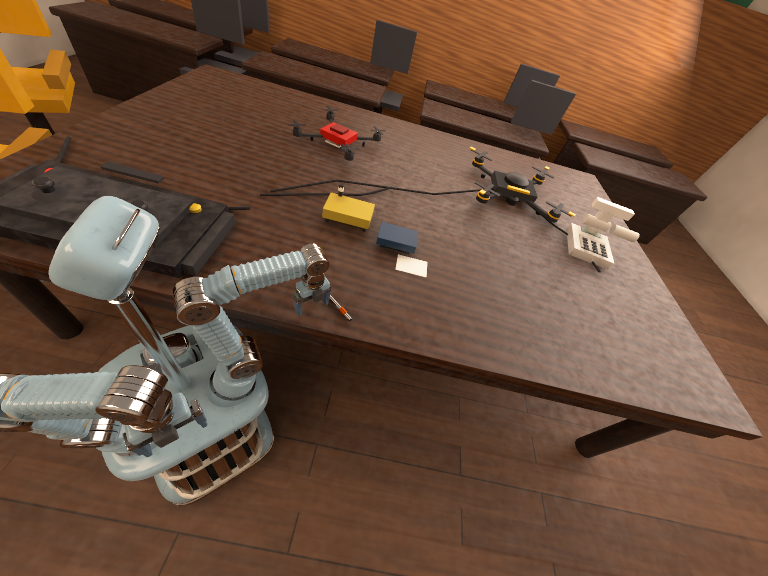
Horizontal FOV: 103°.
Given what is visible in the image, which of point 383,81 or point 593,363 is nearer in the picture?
point 593,363

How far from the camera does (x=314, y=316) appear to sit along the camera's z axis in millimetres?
1098

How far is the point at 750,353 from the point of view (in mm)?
2706

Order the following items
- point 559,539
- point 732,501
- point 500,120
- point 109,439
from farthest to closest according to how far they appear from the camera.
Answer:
point 500,120
point 732,501
point 559,539
point 109,439

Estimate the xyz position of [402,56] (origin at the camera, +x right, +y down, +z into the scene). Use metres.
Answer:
(0.203, -2.544, 3.375)

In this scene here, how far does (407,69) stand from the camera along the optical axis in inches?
136.04

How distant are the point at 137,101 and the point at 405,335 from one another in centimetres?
207.6

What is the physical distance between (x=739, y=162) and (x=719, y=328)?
2.33 meters

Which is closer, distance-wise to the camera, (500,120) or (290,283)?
(290,283)

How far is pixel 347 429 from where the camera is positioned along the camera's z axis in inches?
63.54

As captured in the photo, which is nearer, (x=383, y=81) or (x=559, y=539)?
(x=559, y=539)

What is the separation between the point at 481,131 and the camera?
2.93 metres

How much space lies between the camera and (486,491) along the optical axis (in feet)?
5.12

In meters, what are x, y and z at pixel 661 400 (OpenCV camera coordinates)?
(1.066, 0.432, 1.180)

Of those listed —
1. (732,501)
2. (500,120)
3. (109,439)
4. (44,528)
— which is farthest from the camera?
(500,120)

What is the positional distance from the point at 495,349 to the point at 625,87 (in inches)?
163.54

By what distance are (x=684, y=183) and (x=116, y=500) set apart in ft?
16.47

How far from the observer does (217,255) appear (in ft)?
3.88

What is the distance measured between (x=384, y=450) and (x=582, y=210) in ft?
6.47

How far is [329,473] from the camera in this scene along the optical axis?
147.1 cm

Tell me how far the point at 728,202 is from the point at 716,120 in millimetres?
972

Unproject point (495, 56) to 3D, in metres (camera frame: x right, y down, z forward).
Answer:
(1.259, -2.615, 3.469)

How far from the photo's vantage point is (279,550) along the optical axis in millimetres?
1261
